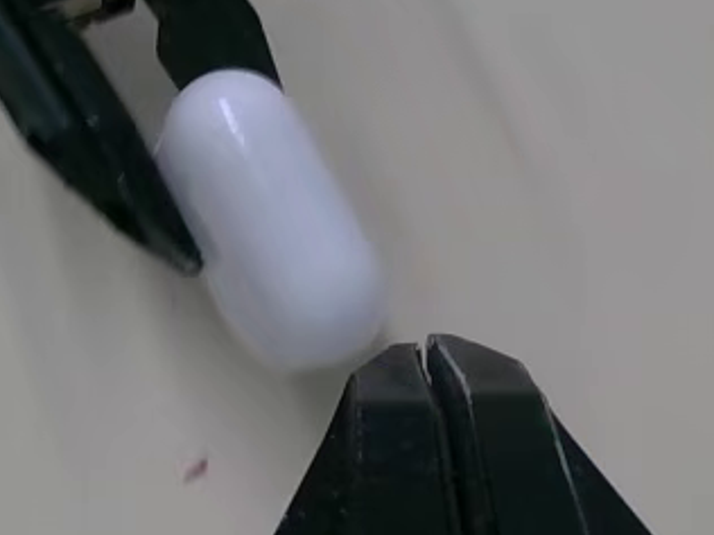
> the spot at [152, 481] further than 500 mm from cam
no
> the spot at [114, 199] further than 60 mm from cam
yes
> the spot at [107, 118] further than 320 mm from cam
no
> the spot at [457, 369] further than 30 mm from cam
yes
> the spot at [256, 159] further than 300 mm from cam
no
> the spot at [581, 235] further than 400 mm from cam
no
